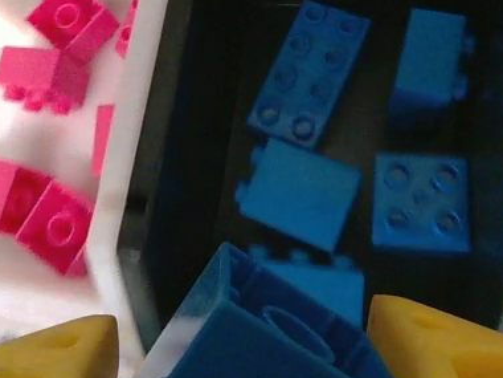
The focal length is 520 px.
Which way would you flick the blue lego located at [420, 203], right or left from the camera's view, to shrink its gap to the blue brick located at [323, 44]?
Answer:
left
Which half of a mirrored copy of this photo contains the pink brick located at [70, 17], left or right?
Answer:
right
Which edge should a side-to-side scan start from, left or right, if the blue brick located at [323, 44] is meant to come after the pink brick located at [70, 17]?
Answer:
left
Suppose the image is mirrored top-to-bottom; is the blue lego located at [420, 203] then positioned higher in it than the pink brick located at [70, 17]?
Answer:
yes
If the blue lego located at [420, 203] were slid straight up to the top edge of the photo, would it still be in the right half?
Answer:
yes
